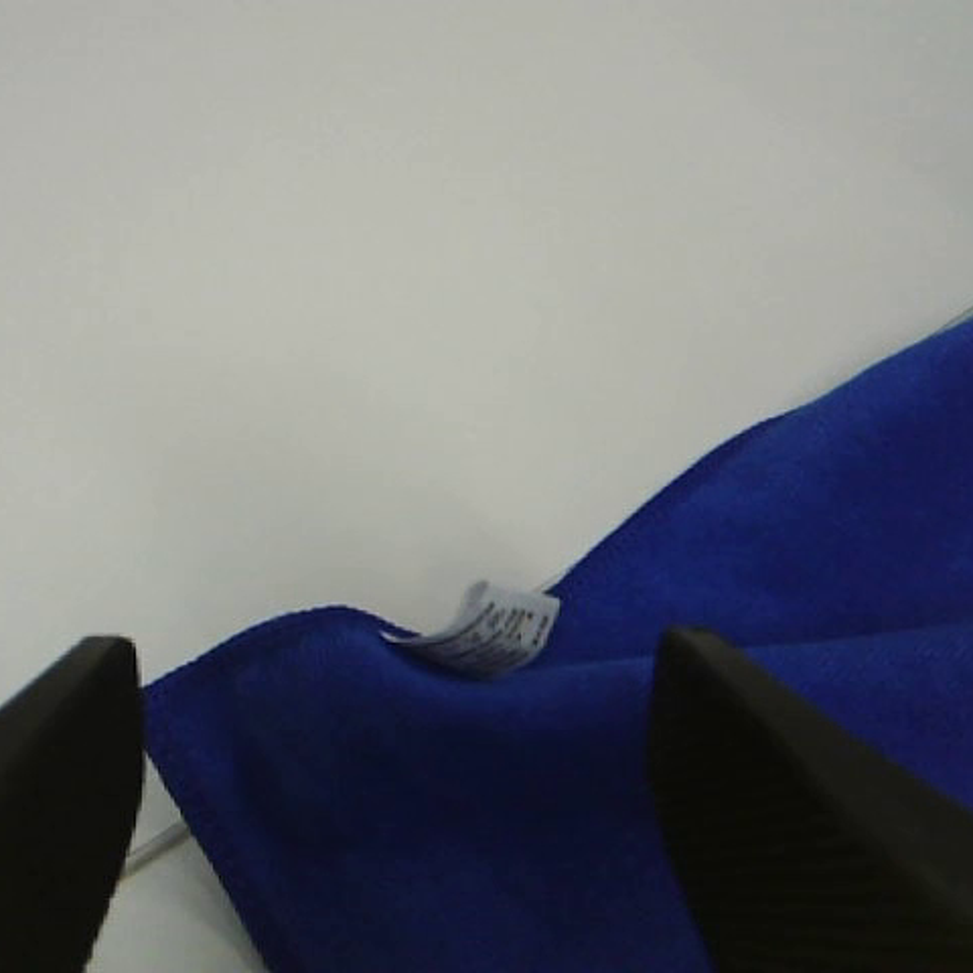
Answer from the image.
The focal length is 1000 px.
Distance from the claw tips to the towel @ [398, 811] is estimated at 90 mm.
